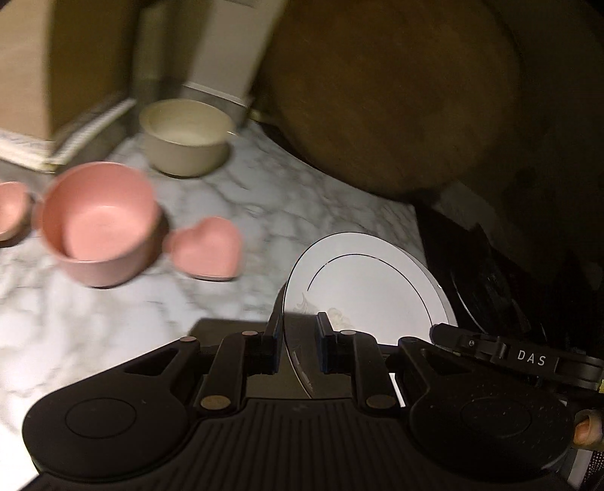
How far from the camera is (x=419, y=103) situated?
1.072ft

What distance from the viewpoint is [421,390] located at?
6.7 centimetres

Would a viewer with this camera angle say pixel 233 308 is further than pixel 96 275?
Yes

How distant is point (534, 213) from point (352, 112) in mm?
656

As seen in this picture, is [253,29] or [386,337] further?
[253,29]

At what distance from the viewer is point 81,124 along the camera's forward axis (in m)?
0.214

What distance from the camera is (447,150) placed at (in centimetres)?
37.5

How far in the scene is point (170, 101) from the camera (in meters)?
0.303

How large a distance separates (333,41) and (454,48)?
0.516 feet

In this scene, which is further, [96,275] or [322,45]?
[322,45]

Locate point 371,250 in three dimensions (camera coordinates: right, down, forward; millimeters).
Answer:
(55, -2, 214)

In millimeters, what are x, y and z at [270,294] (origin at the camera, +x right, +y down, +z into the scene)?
(-30, 41, 283)

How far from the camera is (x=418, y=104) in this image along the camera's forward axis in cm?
32.9

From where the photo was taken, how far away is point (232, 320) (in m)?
0.249

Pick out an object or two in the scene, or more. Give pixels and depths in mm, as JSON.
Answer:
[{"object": "pink bowl", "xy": [102, 223], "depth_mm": 232}, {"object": "marble counter", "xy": [264, 196], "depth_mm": 360}]

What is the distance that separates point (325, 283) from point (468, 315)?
1.101 ft

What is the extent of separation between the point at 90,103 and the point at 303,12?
0.876ft

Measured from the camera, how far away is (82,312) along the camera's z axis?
187mm
